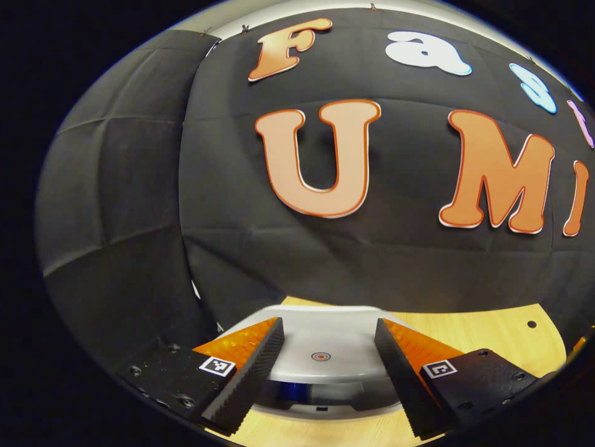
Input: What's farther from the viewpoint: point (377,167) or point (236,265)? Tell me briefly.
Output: Point (236,265) is more distant.
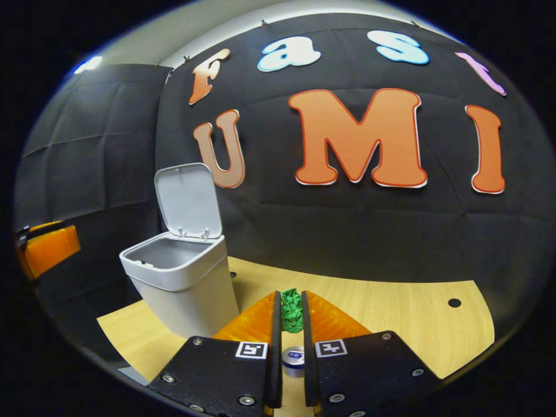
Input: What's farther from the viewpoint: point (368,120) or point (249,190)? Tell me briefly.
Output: Point (249,190) is more distant.
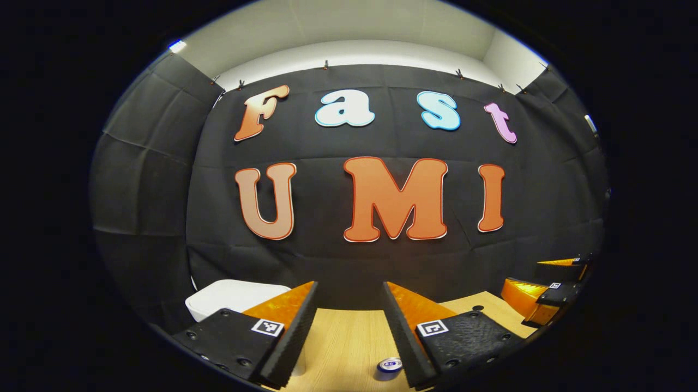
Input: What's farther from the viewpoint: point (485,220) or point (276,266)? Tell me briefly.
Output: Point (276,266) is more distant.
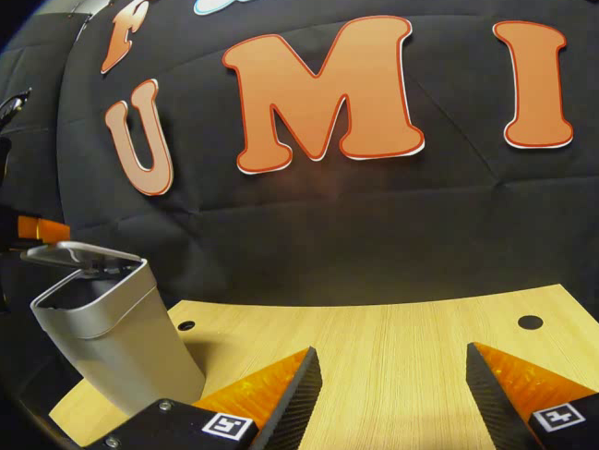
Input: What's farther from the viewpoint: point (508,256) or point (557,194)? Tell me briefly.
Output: Point (508,256) is more distant.
